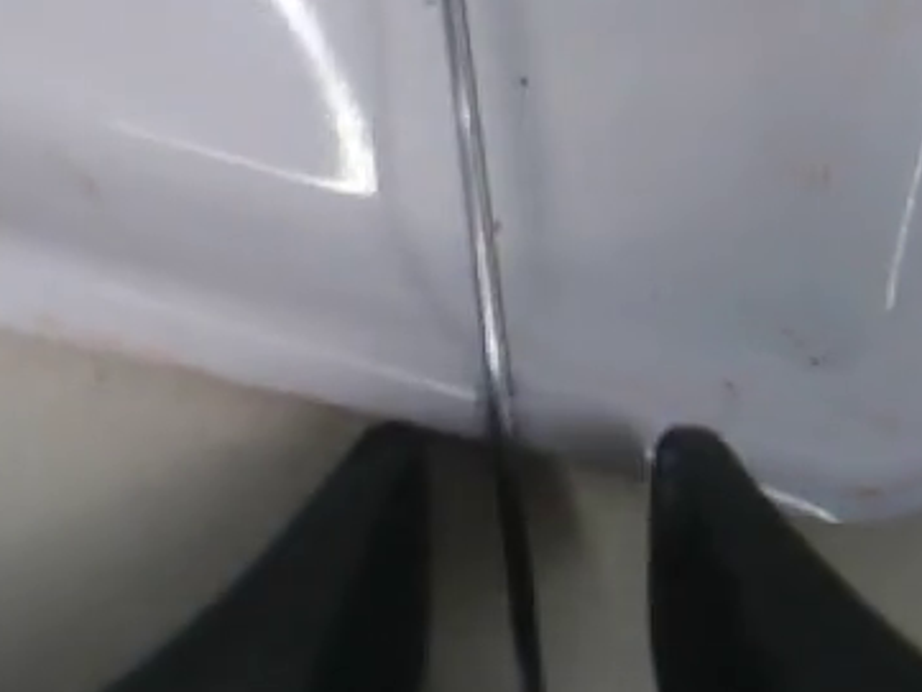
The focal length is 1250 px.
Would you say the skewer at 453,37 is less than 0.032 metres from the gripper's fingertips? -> Nope.
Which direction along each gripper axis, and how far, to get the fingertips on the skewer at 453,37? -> Left 0.010 metres, up 0.040 metres, forward 0.025 metres.
